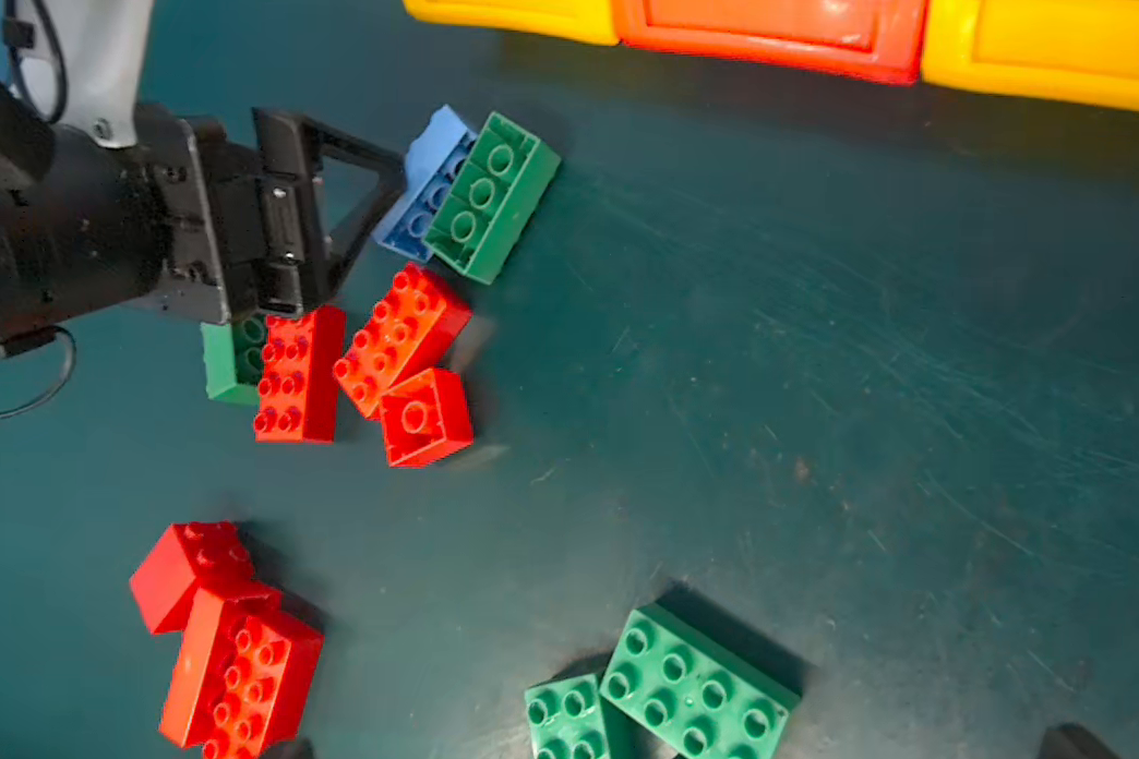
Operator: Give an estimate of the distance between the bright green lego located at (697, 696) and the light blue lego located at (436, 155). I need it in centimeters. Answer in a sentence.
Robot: The bright green lego located at (697, 696) and the light blue lego located at (436, 155) sit about 23.3 cm from each other.
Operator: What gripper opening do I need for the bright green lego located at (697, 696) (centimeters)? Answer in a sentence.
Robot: For the bright green lego located at (697, 696), the width is 3.5 cm.
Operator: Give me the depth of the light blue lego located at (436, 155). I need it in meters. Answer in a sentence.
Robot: In this image, the depth of the light blue lego located at (436, 155) is roughly 0.324 m.
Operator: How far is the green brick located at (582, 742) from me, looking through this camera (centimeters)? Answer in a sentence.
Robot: The distance from the camera to the green brick located at (582, 742) is 26.2 cm.
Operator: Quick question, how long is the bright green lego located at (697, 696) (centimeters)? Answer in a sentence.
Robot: The physical length of the bright green lego located at (697, 696) comes to roughly 6.1 cm.
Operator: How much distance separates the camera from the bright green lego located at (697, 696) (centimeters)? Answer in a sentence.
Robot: In camera coordinates, the bright green lego located at (697, 696) has a depth of 24.9 cm.
